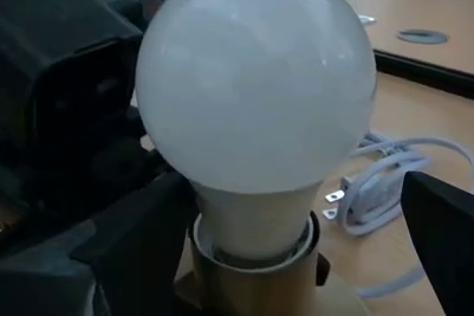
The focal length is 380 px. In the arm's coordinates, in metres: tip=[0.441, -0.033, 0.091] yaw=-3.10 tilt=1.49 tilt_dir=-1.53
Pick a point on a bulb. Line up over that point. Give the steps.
Bulb: pixel (254, 71)
Spot straight below the gripper: (296, 185)
Error right in the picture ≈ -0.009 m
Error up in the picture ≈ -0.019 m (measured in the arm's xy plane; from this camera angle, the point appears above the landing spot)
Picture right, in the arm's axes = (cos(yaw), sin(yaw)) = (cos(-3.10), sin(-3.10)) = (-0.999, -0.042)
Picture up, in the arm's axes = (-sin(yaw), cos(yaw)) = (0.042, -0.999)
Move = error right × picture right + error up × picture up = -0.009 × (-0.999, -0.042) + (-0.019) × (0.042, -0.999) = (0.008, 0.019) m
New position = tip + move = (0.441, -0.033) + (0.008, 0.019) = (0.449, -0.014) m
Length of the move = √(0.008² + 0.019²) = 0.021 m
Lined up to begin with (within 0.02 m)? 0.021 ≥ 0.02, so no
